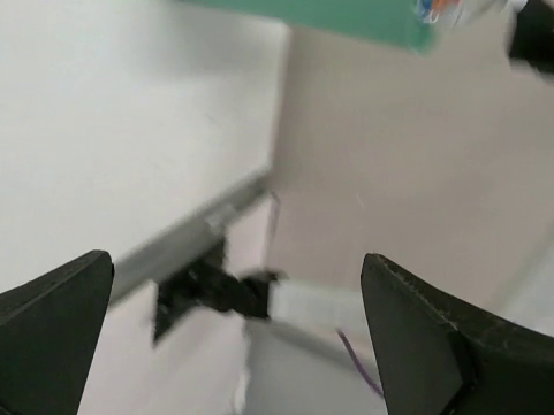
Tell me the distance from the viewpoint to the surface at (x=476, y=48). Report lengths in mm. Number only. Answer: 725
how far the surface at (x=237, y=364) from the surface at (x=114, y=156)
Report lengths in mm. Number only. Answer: 797
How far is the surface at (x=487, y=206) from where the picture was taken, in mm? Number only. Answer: 796
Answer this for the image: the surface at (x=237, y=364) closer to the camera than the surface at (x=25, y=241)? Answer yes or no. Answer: no
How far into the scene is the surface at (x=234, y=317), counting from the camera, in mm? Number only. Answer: 998
